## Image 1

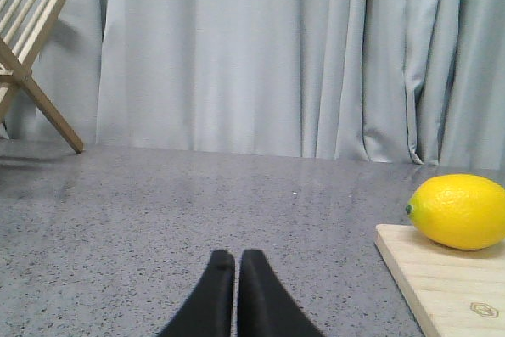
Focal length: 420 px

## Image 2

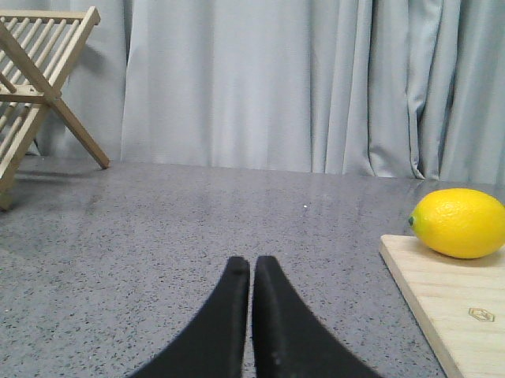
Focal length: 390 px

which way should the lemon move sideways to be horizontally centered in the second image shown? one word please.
left

